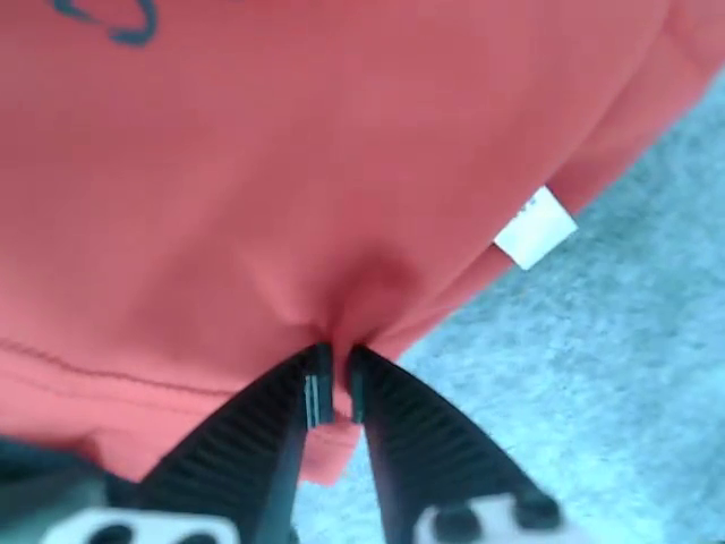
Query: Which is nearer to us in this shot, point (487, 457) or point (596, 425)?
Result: Point (487, 457)
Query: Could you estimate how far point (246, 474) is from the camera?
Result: ~9.0 centimeters
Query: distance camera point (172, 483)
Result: ~8.7 centimeters
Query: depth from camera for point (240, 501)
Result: ~8.5 centimeters
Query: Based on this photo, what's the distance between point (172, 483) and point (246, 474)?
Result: ~1.2 centimeters
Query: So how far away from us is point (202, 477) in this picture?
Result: ~8.9 centimeters
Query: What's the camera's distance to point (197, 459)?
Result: ~9.2 centimeters
